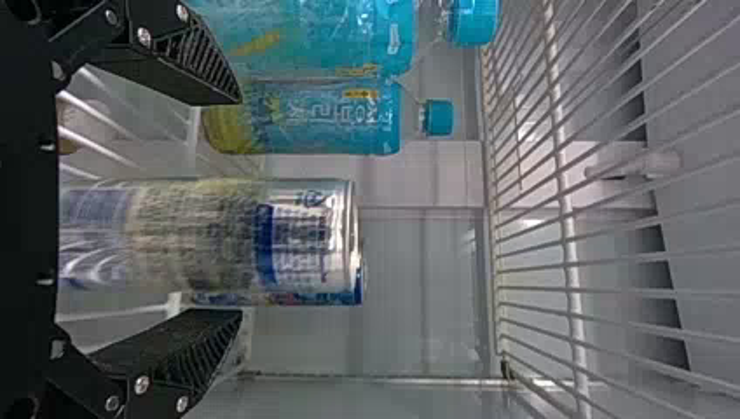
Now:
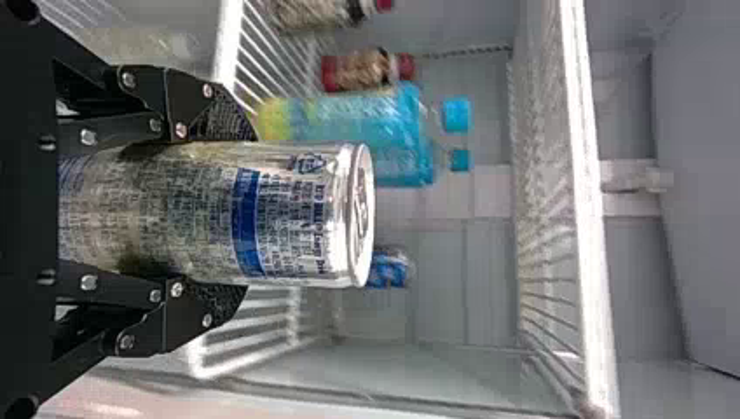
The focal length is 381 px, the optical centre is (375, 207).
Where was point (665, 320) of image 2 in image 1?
[661, 331]
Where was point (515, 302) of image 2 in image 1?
[488, 316]
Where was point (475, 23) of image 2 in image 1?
out of view
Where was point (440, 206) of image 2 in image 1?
[393, 191]
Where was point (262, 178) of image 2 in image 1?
moved
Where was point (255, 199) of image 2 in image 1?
moved
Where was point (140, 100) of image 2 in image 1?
moved
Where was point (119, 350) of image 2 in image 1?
on the gripper
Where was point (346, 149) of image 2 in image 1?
moved
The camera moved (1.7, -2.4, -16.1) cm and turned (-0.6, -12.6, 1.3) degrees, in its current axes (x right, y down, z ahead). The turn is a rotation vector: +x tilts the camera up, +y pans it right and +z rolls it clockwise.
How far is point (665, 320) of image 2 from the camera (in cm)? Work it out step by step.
Same point in image 1: (661, 331)
Lens distortion: small
With the camera's turn undone = (661, 331) rotated by (0.6, 12.6, -1.3) degrees = (823, 346)
Disparity in x = 823 - 665 = 158 px
Pixels from centre = 823 - 375 = 448 px
Depth = (focal length * move right - pixels from centre * move ahead) / disparity = (381 * 1.7 - 448 * (-16.1)) / 158 = (647.7 - (-7212.8)) / 158 = 7860.5 / 158 = 49.8 cm
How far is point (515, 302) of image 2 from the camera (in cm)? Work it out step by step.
Same point in image 1: (488, 316)
Lens distortion: small
With the camera's turn undone = (488, 316) rotated by (0.6, 12.6, -1.3) degrees = (589, 318)
Disparity in x = 589 - 515 = 74 px
Pixels from centre = 589 - 375 = 214 px
Depth = (focal length * move right - pixels from centre * move ahead) / disparity = (381 * 1.7 - 214 * (-16.1)) / 74 = (647.7 - (-3445.4)) / 74 = 4093.1 / 74 = 55.3 cm
